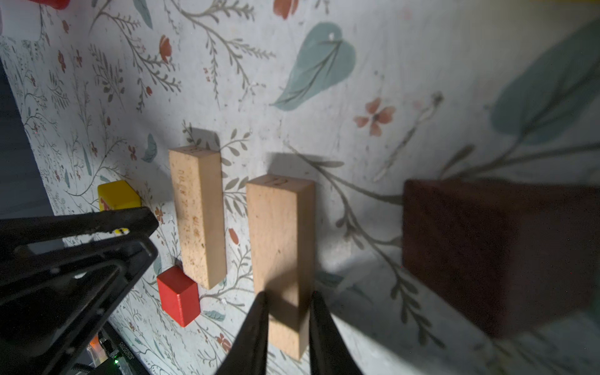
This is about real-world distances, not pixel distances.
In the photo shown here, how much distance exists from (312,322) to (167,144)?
0.414ft

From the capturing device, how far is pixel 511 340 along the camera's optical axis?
6.1cm

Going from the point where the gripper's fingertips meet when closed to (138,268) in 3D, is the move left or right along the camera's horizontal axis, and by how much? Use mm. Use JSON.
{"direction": "left", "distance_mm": 73}

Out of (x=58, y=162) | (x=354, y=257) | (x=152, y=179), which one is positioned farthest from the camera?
(x=58, y=162)

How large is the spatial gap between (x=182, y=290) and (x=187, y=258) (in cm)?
4.2

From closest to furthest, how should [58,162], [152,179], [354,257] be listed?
[354,257], [152,179], [58,162]

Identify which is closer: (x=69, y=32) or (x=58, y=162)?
(x=69, y=32)

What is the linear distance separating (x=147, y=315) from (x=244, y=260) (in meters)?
0.216

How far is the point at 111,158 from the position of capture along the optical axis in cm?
19.0

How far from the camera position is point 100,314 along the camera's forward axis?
98mm

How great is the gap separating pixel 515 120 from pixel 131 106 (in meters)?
0.195

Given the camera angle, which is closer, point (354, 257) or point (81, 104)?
point (354, 257)

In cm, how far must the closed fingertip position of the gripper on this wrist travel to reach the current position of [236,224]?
4.6

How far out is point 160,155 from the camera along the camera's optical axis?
0.142 metres

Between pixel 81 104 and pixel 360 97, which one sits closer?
pixel 360 97

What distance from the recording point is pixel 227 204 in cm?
11.6

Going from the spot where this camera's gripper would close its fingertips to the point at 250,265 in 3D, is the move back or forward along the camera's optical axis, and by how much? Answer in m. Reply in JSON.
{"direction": "forward", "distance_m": 0.024}

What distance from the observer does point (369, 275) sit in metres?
0.081

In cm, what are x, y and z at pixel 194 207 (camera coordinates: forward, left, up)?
(10.8, 4.9, -1.2)

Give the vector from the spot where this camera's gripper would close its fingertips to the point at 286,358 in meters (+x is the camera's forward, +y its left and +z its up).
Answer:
(0.027, 0.001, -0.045)

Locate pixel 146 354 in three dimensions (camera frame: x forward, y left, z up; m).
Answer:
(0.292, 0.198, -0.223)

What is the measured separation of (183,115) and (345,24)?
0.310ft

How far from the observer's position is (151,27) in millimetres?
115

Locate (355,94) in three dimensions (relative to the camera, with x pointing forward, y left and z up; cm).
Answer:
(6.8, -2.1, 2.7)

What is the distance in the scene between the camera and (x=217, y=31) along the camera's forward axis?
0.092m

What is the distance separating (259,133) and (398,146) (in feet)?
0.182

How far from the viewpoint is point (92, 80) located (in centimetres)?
17.2
